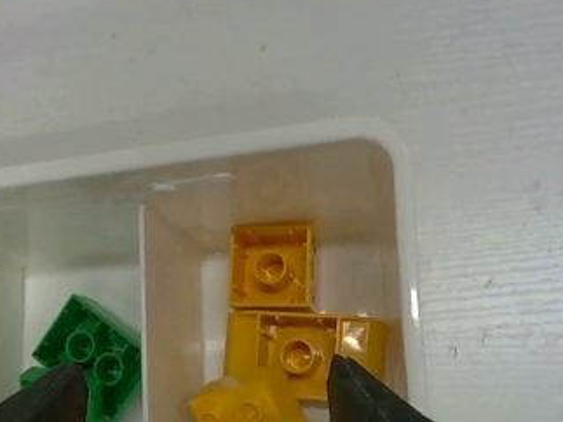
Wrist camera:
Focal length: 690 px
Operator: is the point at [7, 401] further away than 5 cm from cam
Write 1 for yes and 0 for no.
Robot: 1
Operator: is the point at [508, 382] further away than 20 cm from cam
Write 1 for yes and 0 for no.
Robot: 1
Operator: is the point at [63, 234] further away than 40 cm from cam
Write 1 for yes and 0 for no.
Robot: 0
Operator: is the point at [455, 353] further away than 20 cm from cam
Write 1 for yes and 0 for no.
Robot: 1
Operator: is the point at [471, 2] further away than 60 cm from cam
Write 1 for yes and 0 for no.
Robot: 0
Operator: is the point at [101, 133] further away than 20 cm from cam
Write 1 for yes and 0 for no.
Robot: 1
